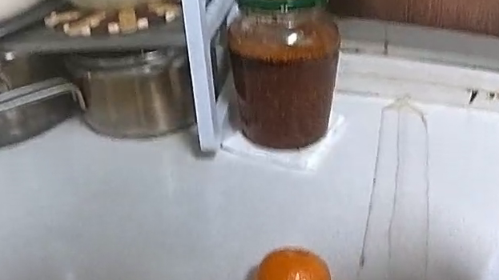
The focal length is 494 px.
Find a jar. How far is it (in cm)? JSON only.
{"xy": [283, 64], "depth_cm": 39.6}
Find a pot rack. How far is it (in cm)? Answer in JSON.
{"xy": [124, 35], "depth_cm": 40.3}
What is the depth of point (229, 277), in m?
0.338
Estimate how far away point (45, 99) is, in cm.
51.9
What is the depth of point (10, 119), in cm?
50.7
